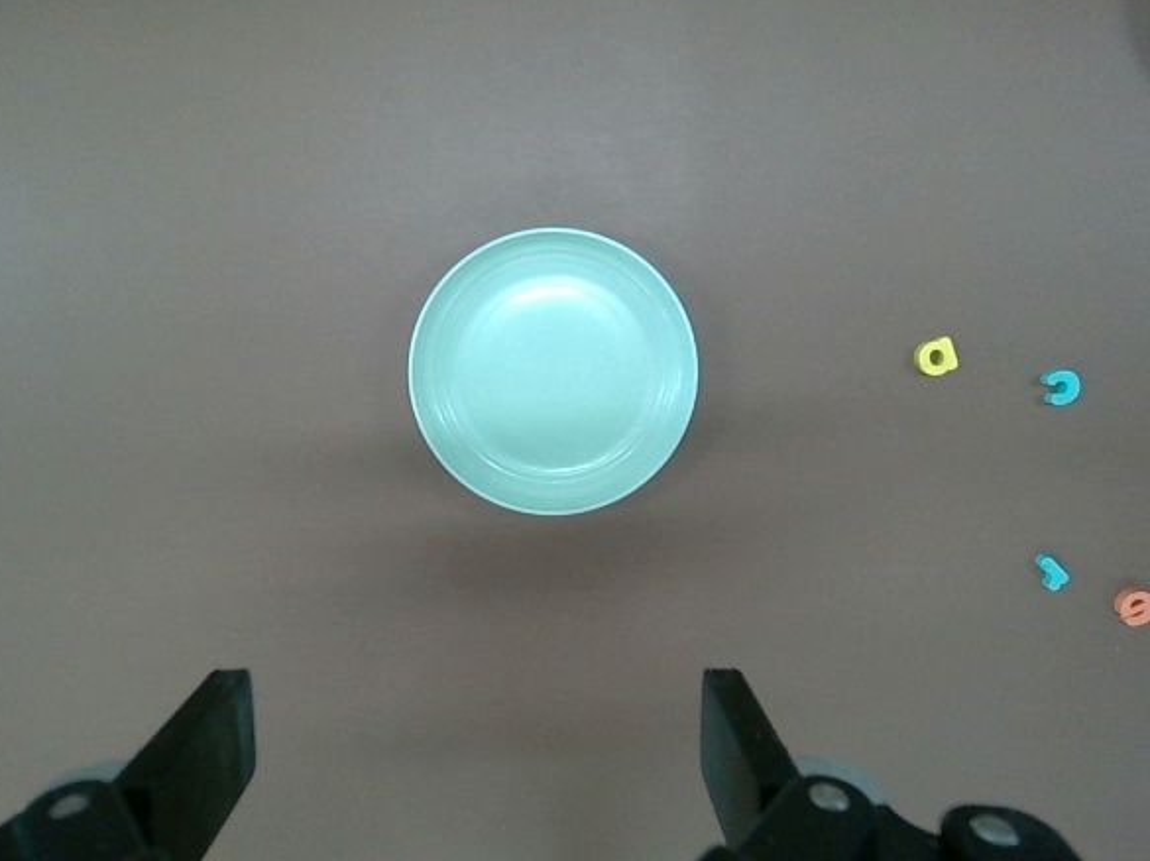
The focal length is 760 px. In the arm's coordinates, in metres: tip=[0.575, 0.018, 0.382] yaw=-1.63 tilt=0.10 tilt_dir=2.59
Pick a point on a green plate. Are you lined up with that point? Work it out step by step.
Green plate: pixel (553, 368)
Spot straight below the gripper: (537, 392)
Gap right in the picture ≈ 0.011 m
Gap up in the picture ≈ 0.017 m
Picture right, in the arm's axes = (cos(yaw), sin(yaw)) = (cos(-1.63), sin(-1.63)) = (-0.059, -0.998)
Picture up, in the arm's axes = (-sin(yaw), cos(yaw)) = (0.998, -0.059)
Move = gap right × picture right + gap up × picture up = 0.011 × (-0.059, -0.998) + 0.017 × (0.998, -0.059) = (0.016, -0.012) m
Target = tip + move = (0.575, 0.018) + (0.016, -0.012) = (0.591, 0.006) m
Length of the move = √(0.016² + (-0.012)²) = 0.02000 m
Lined up (within 0.02 m)? 0.02000 ≥ 0.02, so no
